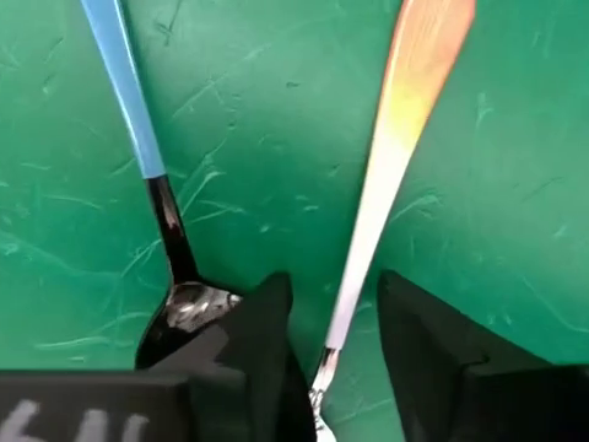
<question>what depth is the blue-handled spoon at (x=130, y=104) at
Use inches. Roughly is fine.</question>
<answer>The blue-handled spoon at (x=130, y=104) sits about 4 in away.</answer>
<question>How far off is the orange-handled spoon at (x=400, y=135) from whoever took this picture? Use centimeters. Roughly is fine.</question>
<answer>Its depth is about 10 cm.</answer>
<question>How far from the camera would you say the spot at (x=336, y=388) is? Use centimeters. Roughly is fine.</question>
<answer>Maybe 11 cm.</answer>
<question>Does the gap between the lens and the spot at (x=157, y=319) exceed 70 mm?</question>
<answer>yes</answer>
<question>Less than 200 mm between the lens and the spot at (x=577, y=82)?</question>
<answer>yes</answer>
